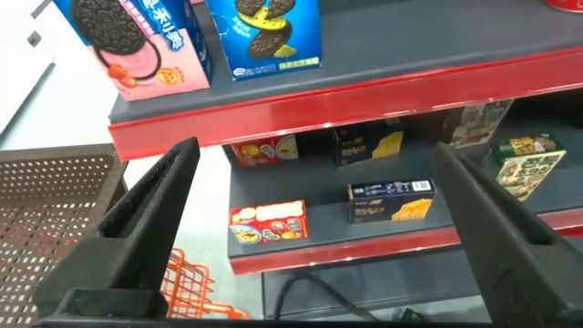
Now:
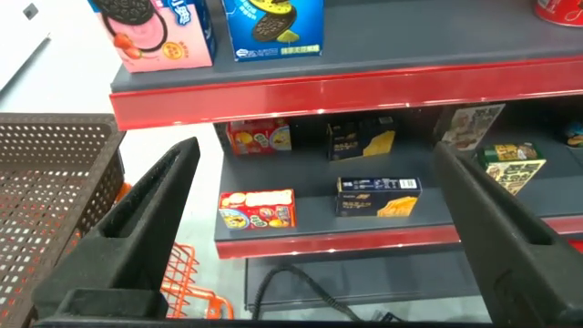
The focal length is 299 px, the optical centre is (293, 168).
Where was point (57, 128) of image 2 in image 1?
[61, 161]
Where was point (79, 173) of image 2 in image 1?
[86, 204]
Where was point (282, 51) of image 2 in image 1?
[281, 66]
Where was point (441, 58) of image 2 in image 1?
[447, 60]
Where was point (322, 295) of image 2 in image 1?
[342, 302]
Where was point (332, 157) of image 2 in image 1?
[340, 162]
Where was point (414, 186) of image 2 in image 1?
[427, 187]
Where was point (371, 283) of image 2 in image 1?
[390, 287]
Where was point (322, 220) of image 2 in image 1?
[336, 229]
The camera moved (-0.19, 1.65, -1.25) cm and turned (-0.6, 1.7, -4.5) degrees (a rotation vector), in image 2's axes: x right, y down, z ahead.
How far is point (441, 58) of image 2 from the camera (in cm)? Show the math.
In image 1: (447, 60)
Lens distortion: small
Corrected for the turn = (447, 60) rotated by (0.6, -1.7, 4.5) degrees = (444, 70)
Parallax in y = 70 - 58 = 12 px
Pixels from centre = 70 - 168 = -98 px
Depth = (focal length * move down - pixels from centre * move ahead) / parallax = (299 * 1.65 - (-98) * (-1.25)) / 12 = (493.35 - 122.5) / 12 = 370.85 / 12 = 30.9 cm
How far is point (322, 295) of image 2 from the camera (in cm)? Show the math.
In image 1: (342, 302)
Lens distortion: small
Corrected for the turn = (342, 302) rotated by (0.6, -1.7, 4.5) degrees = (322, 301)
Parallax in y = 301 - 295 = 6 px, too small to triangulate
Depth by eye: about 102.9 cm
